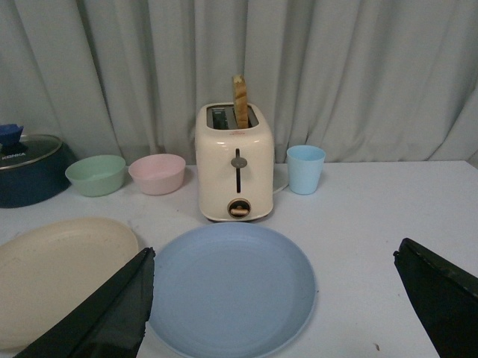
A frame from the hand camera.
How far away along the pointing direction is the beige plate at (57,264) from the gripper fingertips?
To be level with the beige plate at (57,264), the gripper must still advance 0.240 m.

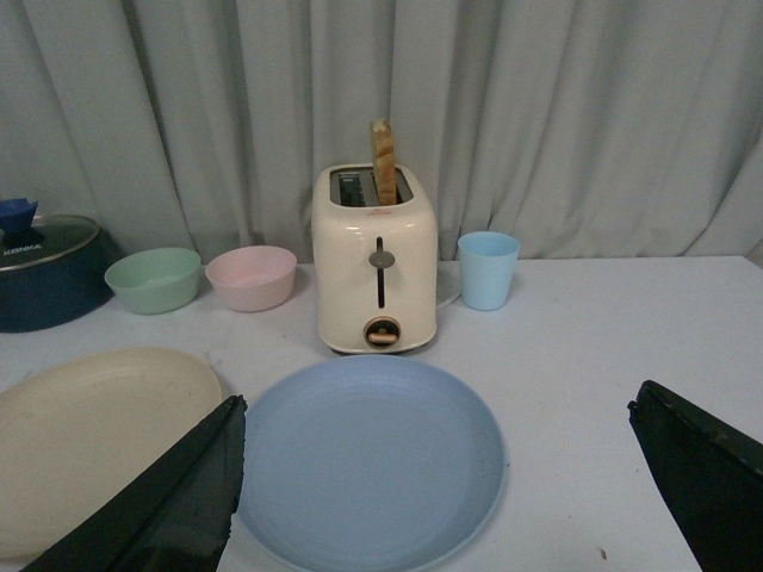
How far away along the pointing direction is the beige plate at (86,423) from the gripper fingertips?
To be level with the beige plate at (86,423), the gripper must still advance 0.239 m.

